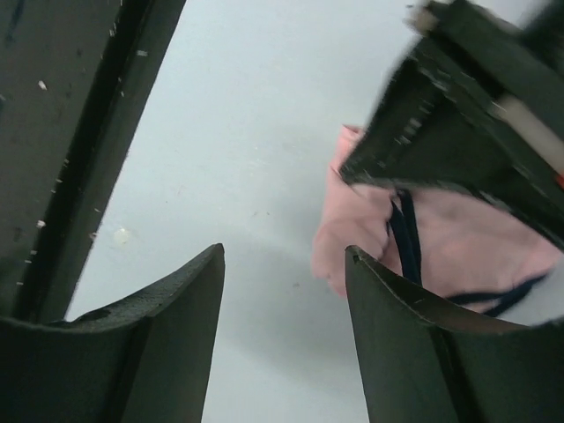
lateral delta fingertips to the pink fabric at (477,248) 123 mm right
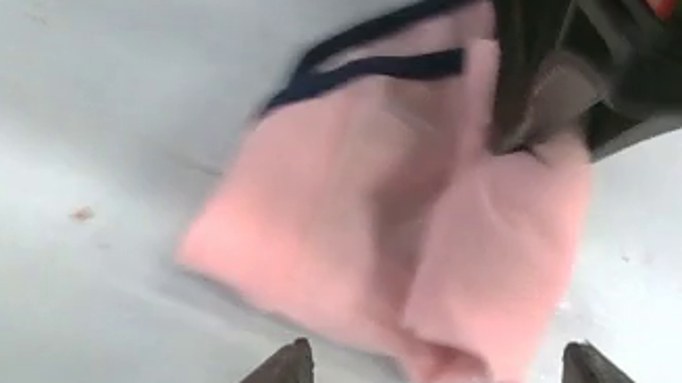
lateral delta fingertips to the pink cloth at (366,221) 19 mm left
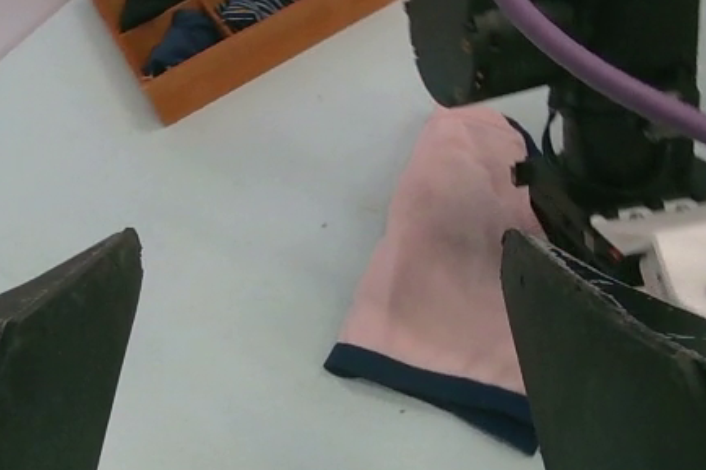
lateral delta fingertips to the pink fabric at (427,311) 66 mm right
